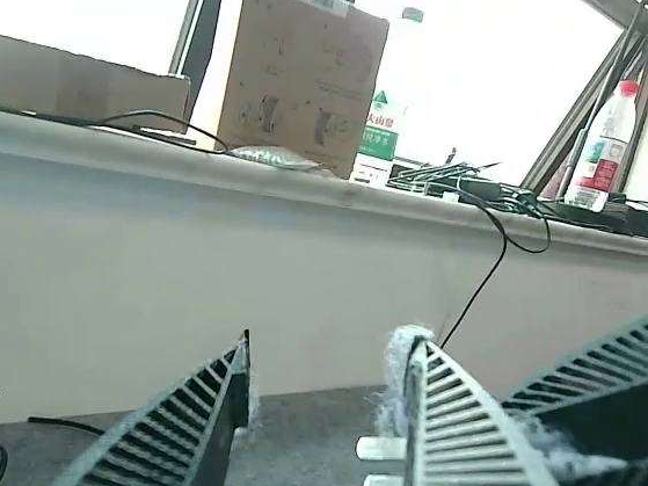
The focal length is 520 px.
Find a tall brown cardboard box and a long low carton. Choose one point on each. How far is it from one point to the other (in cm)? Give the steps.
Tall brown cardboard box: at (295, 72), depth ≈ 50.0 cm
Long low carton: at (57, 80), depth ≈ 40.2 cm
Difference across the image ≈ 19.0 cm
Depth difference = 50.0 − 40.2 = 9.8 cm
Total distance = √(difference across the image² + depth difference²) = √(19.0² + 9.8²) = 21.4 cm
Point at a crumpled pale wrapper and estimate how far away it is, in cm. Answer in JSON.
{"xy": [271, 157], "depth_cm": 51.5}
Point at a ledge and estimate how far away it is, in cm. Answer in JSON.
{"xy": [19, 122], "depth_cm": 40.2}
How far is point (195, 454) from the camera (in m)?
0.094
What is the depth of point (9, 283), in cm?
44.8
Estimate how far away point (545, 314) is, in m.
0.824
